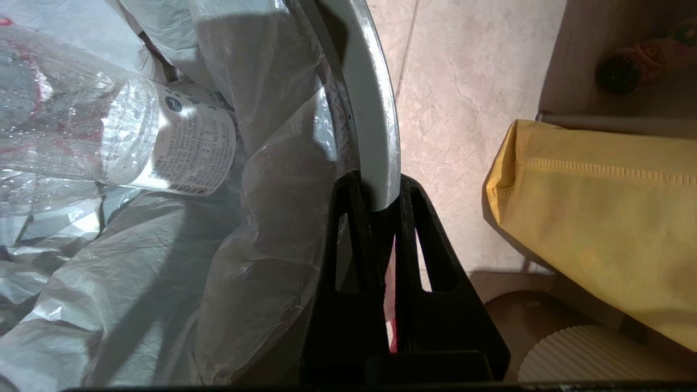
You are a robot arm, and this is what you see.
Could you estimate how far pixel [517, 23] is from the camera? 17.1 in
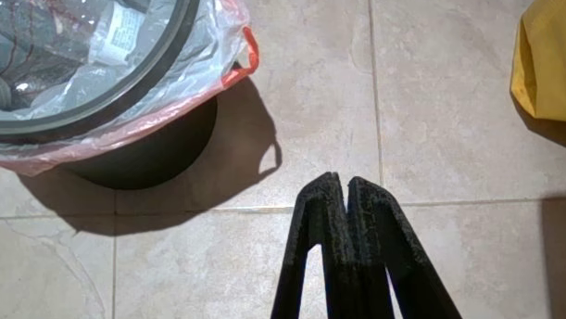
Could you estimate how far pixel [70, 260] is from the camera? 26.2 in
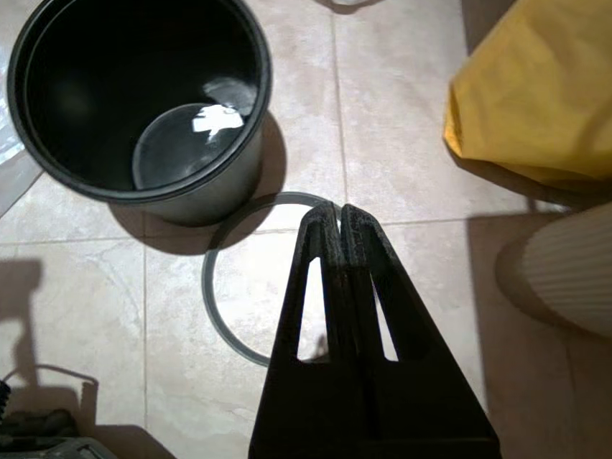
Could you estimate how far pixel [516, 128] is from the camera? 22.7 in
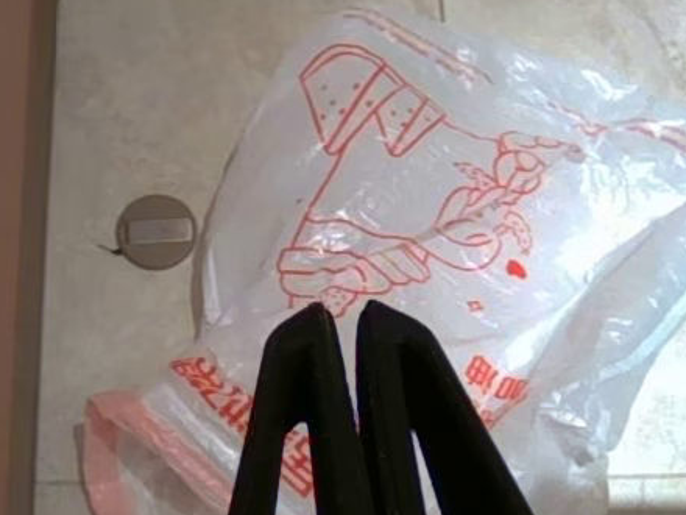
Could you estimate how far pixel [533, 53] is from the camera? 31.2 in
